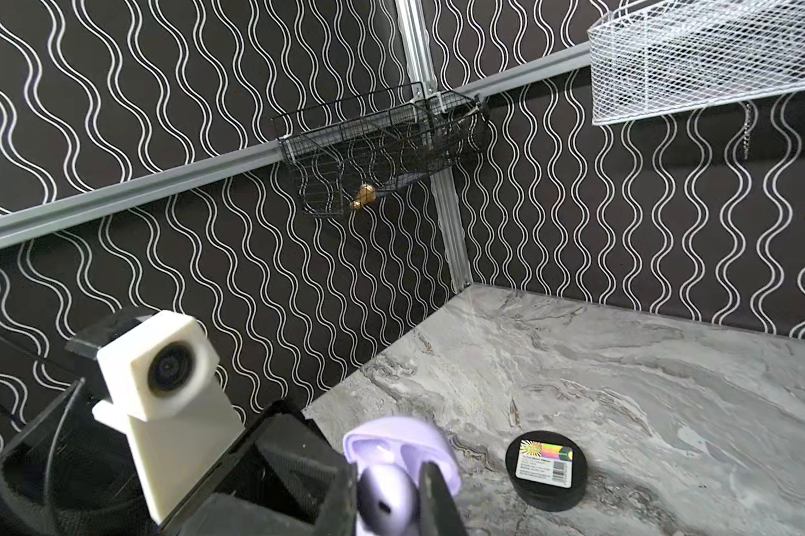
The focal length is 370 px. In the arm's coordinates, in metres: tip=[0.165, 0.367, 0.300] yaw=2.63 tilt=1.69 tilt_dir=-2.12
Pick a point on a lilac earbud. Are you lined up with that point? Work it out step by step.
Lilac earbud: at (385, 503)
Going straight down, the gripper lands at: (392, 486)
Offset right in the picture ≈ -0.001 m
Offset up in the picture ≈ -0.009 m
Picture right, in the arm's axes = (cos(yaw), sin(yaw)) = (cos(2.63), sin(2.63)) = (-0.872, 0.490)
Picture up, in the arm's axes = (-sin(yaw), cos(yaw)) = (-0.490, -0.872)
Move = offset right · picture right + offset up · picture up = -0.001 · (-0.872, 0.490) + (-0.009) · (-0.490, -0.872) = (0.005, 0.007) m
Goal = tip + move = (0.165, 0.367) + (0.005, 0.007) = (0.170, 0.374) m
Length of the move = √(0.005² + 0.007²) = 0.009 m
Lined up (within 0.02 m)? 0.009 < 0.02, so yes
